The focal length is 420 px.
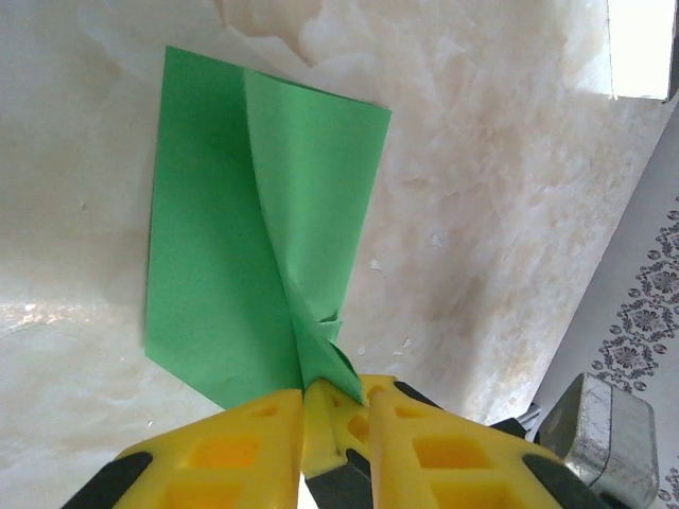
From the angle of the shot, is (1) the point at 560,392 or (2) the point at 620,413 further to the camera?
(1) the point at 560,392

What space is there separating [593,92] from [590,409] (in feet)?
0.973

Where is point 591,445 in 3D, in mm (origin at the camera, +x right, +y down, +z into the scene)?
(76, 55, 120)

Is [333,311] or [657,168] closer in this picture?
[333,311]

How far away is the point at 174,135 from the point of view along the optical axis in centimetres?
12.3

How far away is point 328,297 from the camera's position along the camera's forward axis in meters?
0.199

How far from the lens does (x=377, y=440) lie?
7.8 centimetres

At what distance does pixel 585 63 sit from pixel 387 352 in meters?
0.252

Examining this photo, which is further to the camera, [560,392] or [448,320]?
[560,392]

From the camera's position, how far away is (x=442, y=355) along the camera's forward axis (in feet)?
1.061

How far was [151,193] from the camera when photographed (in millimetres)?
126

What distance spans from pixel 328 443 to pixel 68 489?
94mm

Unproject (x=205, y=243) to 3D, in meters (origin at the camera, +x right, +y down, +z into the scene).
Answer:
(-0.044, -0.005, 0.144)

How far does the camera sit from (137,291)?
13.5 centimetres

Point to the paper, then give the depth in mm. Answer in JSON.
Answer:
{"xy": [212, 265], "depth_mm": 149}

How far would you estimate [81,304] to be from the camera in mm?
124

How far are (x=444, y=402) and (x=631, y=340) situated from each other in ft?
1.312

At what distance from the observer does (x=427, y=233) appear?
0.788 ft
